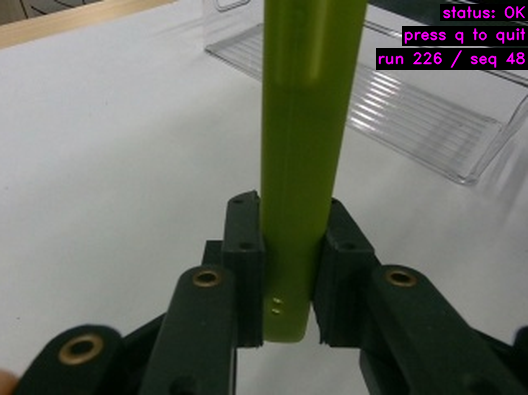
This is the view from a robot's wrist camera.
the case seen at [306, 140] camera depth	6.8 centimetres.
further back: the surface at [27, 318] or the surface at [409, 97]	The surface at [409, 97].
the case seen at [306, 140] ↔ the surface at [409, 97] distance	25.9 centimetres.
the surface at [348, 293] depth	7.8 centimetres.
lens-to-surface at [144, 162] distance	22.7 centimetres.
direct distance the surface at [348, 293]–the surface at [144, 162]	18.2 centimetres.
